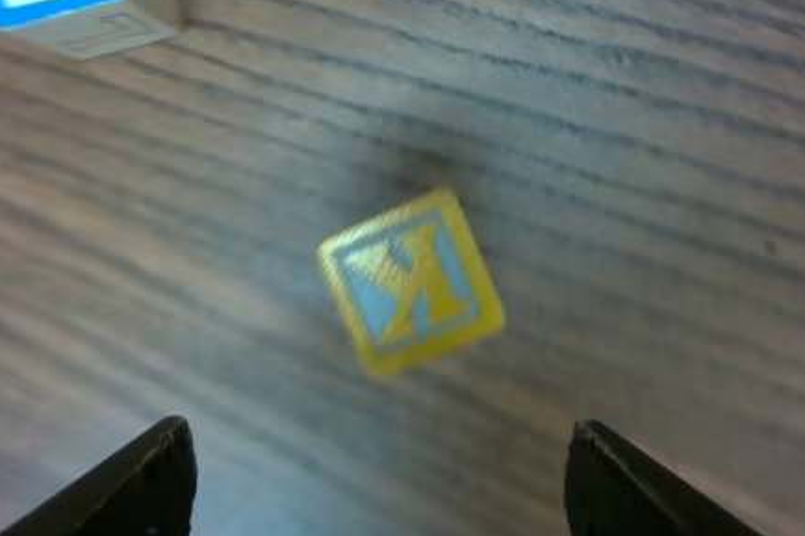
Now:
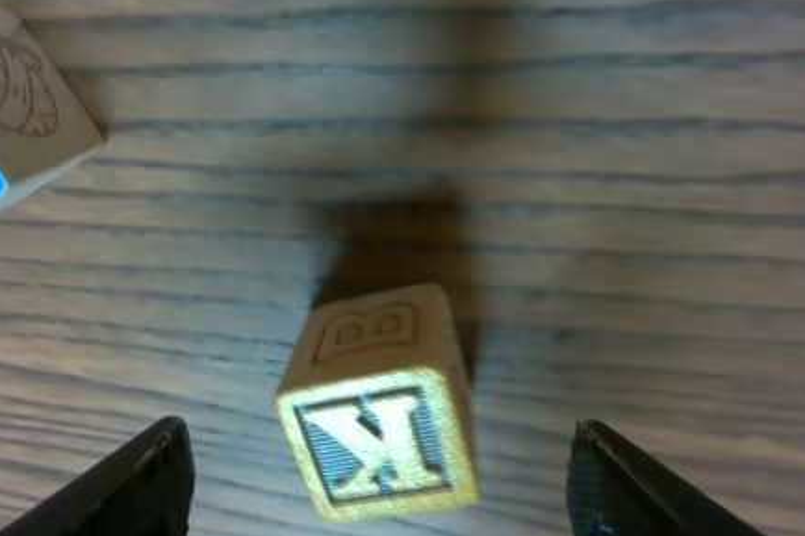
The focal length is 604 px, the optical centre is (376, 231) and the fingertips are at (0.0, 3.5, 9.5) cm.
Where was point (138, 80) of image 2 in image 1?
out of view
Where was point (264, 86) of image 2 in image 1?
[322, 24]
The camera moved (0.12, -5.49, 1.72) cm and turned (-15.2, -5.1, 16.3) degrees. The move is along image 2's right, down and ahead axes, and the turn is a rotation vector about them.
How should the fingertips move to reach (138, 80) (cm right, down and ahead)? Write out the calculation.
In image 1: out of view, so can't triangulate
Estimated depth ≈ 11.4 cm
Right of the camera = (x - centre x) · depth / focal length = (138 - 376) · 11.4 / 604 = -4.5 cm
Down from the camera = (y - centre y) · depth / focal length = (80 - 231) · 11.4 / 604 = -2.9 cm
Offset = (right, down, depth) - fingertips = (-4.5, -2.9, 11.4) - (0.0, 3.5, 9.5) = (-4.5, -6.4, 1.9) cm
Between the fingers? no
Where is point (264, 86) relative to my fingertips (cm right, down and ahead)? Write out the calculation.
In image 1: (322, 24)
Lens distortion: small
Corrected for the turn = (322, 24) rotated by (15.2, 5.1, -16.3) degrees = (284, -153)
Parallax in y = -153 - 86 = -239 px
Pixels from centre = -153 - 231 = -384 px
Depth = (focal length · move down - pixels from centre · move ahead) / parallax = (604 · (-5.49) - (-384) · 1.72) / (-239) = (-3315.96 - (-660.48)) / (-239) = -2655.48 / (-239) = 11.1 cm
Right of the camera = (x - centre x) · depth / focal length = (264 - 376) · 11.1 / 604 = -2.1 cm
Down from the camera = (y - centre y) · depth / focal length = (86 - 231) · 11.1 / 604 = -2.7 cm
Offset = (right, down, depth) - fingertips = (-2.1, -2.7, 11.1) - (0.0, 3.5, 9.5) = (-2.1, -6.2, 1.6) cm
Between the fingers? no
